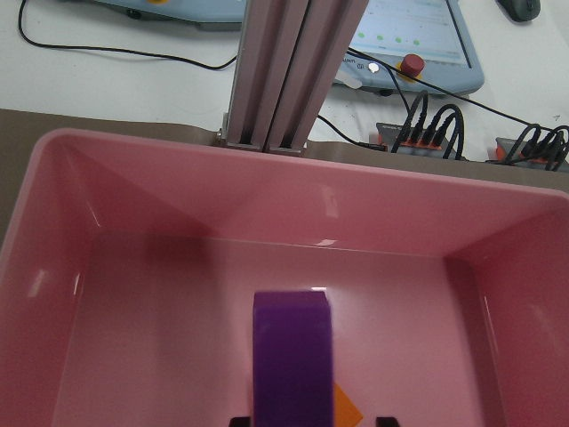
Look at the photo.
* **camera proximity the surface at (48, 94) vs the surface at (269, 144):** The surface at (269, 144).
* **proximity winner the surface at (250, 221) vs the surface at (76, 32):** The surface at (250, 221).
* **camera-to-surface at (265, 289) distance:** 299 mm.
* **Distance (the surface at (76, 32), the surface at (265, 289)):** 425 mm.
